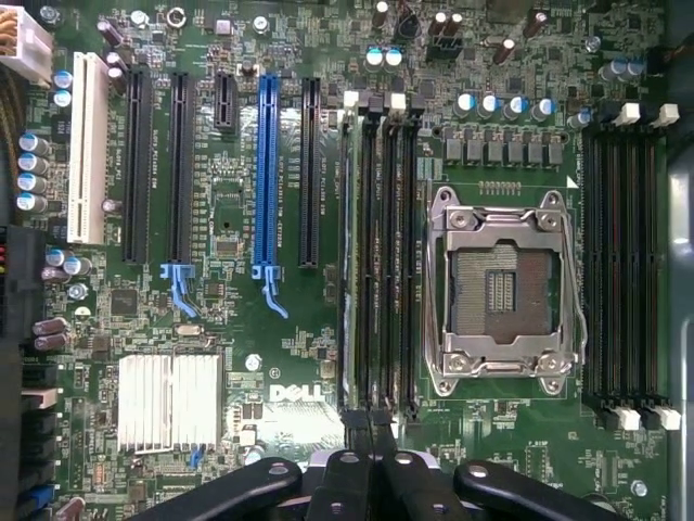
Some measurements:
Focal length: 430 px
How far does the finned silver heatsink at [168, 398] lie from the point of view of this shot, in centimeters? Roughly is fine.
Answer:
Roughly 19 cm.
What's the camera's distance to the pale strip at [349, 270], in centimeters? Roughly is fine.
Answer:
I'd estimate 21 cm.
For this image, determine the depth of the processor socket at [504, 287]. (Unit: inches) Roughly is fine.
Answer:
About 8 in.
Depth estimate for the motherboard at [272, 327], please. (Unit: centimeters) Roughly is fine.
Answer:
21 cm or so.
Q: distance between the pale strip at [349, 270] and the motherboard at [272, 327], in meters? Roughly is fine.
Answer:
About 0.05 m, straight-line.
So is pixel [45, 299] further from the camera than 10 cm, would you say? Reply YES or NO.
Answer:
YES
